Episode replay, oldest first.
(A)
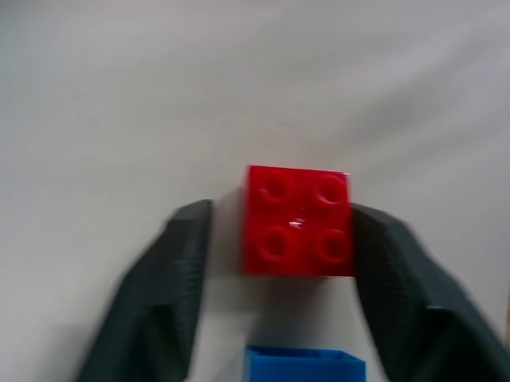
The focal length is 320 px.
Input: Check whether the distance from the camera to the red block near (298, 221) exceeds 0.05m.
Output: Yes.
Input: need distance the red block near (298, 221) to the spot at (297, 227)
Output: ~0.002m
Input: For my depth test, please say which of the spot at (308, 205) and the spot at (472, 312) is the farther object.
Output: Probably the spot at (308, 205).
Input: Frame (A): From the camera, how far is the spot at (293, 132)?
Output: Estimated at 0.115m.
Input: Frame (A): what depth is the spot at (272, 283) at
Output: Its depth is about 0.101m.
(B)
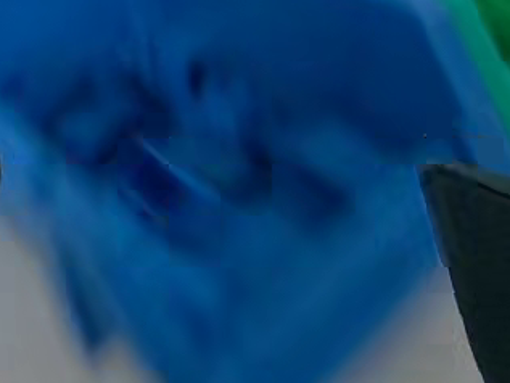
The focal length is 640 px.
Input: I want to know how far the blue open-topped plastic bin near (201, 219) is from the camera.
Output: Looks like 0.202m.
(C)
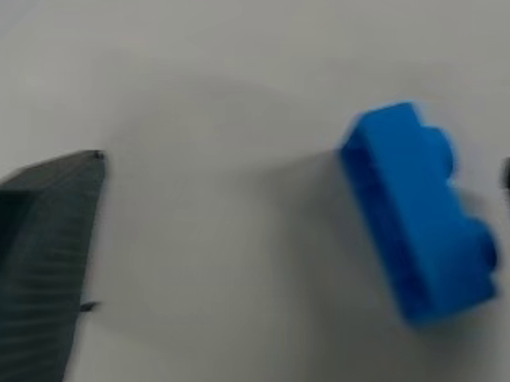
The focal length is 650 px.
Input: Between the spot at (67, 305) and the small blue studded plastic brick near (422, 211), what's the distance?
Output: They're about 0.051m apart.
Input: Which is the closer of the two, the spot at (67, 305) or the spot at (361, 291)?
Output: It's the spot at (67, 305).
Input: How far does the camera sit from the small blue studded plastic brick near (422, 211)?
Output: 0.094m from the camera.
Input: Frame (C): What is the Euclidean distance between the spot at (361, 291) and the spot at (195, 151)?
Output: Straight line: 0.036m.
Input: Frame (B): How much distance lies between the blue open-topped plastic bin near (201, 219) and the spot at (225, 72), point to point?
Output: About 0.066m, straight-line.
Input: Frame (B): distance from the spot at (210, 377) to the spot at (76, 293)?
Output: Close to 0.054m.
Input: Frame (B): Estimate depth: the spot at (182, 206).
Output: Looks like 0.206m.
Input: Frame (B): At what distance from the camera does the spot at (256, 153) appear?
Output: Estimated at 0.221m.
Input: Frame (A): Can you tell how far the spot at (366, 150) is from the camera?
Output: About 0.117m.
